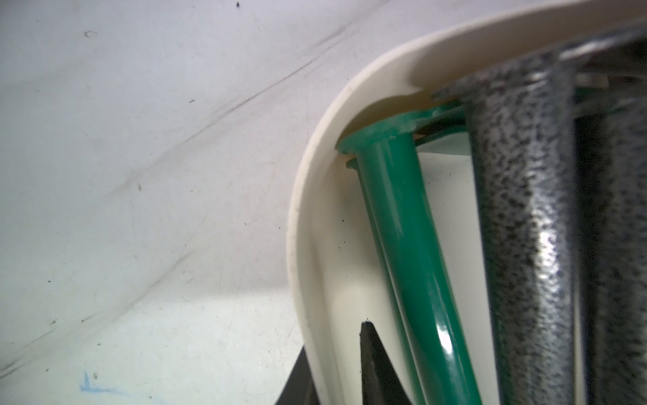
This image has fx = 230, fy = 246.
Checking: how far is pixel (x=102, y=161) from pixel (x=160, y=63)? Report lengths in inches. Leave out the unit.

2.2

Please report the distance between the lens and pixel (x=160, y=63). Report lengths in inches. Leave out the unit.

4.7

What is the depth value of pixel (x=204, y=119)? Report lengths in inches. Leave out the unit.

4.8

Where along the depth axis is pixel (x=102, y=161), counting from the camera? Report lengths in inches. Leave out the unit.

4.7

